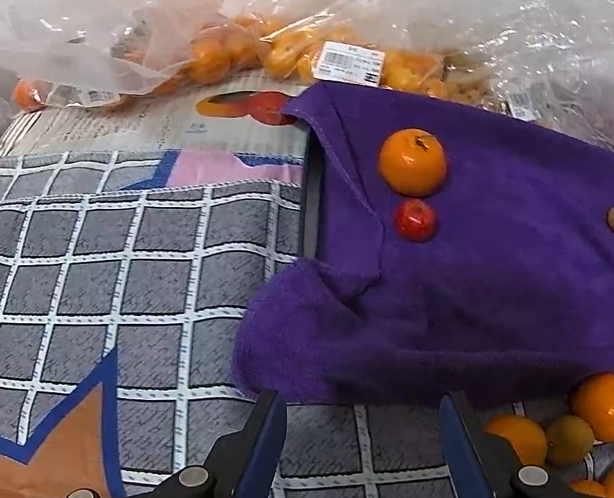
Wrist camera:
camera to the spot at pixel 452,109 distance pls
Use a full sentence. From where the picture was taken, the spot at pixel 452,109 is about 27.3 cm away.
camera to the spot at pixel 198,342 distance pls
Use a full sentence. From where the picture was taken, the spot at pixel 198,342 is about 17.8 cm away.
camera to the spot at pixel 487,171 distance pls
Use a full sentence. From where the picture was taken, the spot at pixel 487,171 is about 27.8 cm away.
